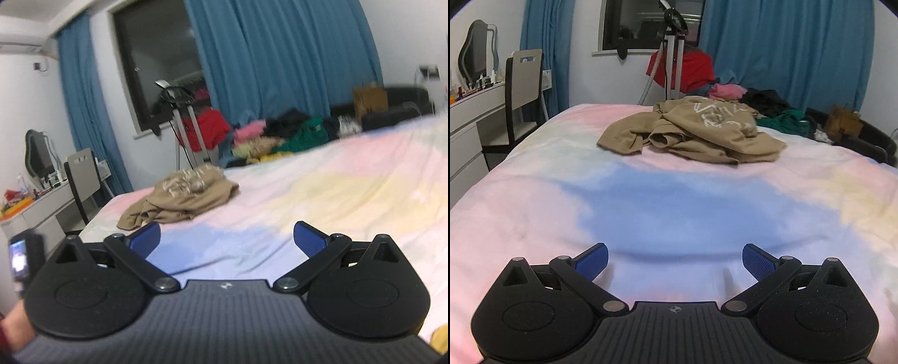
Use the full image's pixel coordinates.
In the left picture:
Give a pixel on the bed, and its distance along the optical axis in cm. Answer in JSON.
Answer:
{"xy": [336, 196], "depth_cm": 41.4}

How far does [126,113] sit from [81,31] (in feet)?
3.727

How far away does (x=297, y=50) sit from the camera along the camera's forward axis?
1.433m

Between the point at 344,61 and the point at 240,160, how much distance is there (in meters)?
1.307

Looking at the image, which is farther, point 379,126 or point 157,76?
point 157,76

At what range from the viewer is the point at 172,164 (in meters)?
1.877

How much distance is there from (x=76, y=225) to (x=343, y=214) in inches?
69.64

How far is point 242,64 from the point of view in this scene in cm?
150.2

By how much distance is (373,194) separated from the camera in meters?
0.368

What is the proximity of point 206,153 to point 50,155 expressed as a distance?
1478 mm

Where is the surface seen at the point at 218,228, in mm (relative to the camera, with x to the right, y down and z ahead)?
(-20, 117, 438)

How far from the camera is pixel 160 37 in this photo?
1.604 meters

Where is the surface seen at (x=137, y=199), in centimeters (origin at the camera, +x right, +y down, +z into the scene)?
(-32.8, 9.4, 70.1)

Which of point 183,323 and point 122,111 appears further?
point 122,111

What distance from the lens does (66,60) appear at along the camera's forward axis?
1435 millimetres

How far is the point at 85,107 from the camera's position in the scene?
161.9 centimetres

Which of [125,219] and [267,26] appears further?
[267,26]

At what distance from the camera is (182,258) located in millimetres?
366
